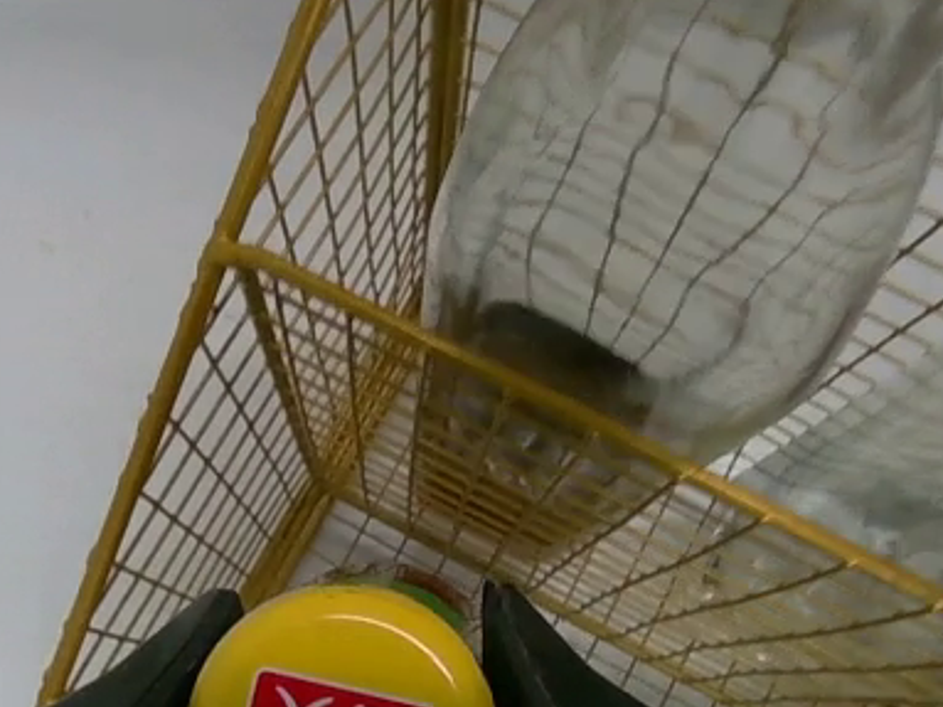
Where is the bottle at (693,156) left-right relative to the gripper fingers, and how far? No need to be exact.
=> 4 centimeters right, more or less.
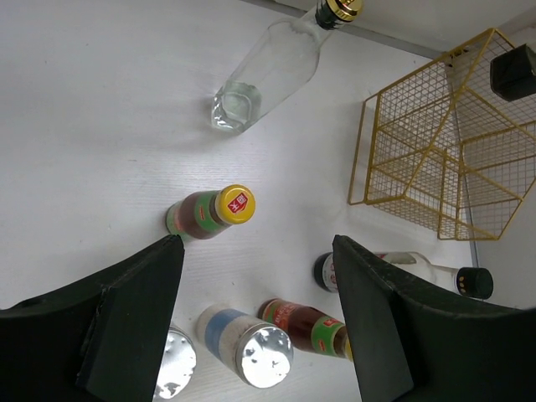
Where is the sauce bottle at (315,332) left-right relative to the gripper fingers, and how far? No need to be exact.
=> 6 centimeters right, more or less.
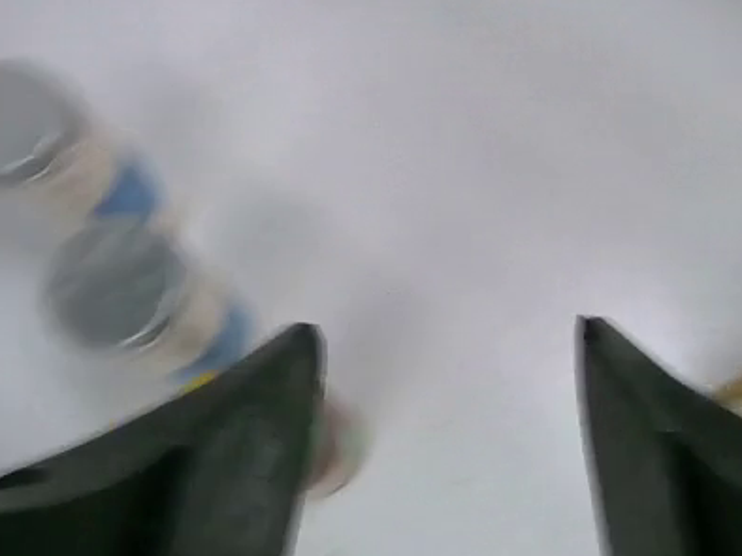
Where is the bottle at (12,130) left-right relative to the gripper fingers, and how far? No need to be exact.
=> 20 centimeters left, more or less.
